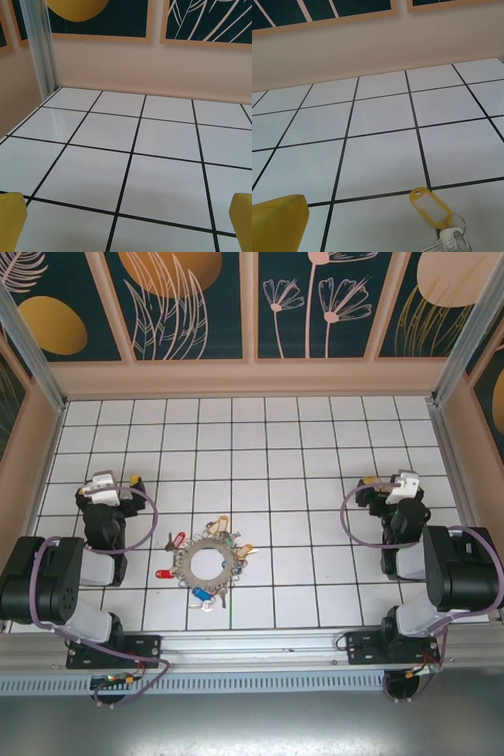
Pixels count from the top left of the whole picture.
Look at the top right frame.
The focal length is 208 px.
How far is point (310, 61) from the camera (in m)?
0.455
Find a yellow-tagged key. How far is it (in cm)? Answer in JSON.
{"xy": [432, 207], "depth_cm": 19.2}
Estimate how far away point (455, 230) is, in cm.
17.4
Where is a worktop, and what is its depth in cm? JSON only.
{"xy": [384, 152], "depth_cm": 25.7}
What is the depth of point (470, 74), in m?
0.393
